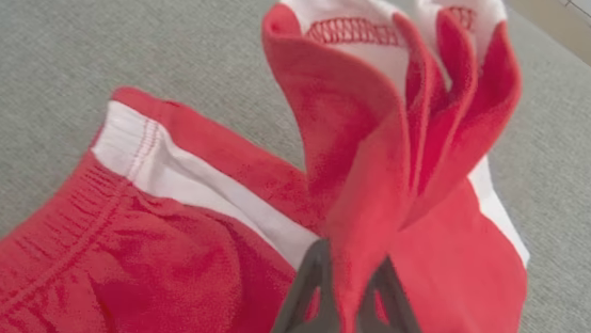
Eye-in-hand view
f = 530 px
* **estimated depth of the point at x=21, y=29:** 9 inches
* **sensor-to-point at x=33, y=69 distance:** 9 inches
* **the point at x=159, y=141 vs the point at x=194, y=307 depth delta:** 1 inch
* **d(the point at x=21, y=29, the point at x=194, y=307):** 6 inches
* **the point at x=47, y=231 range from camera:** 8 inches
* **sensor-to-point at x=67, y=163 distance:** 8 inches
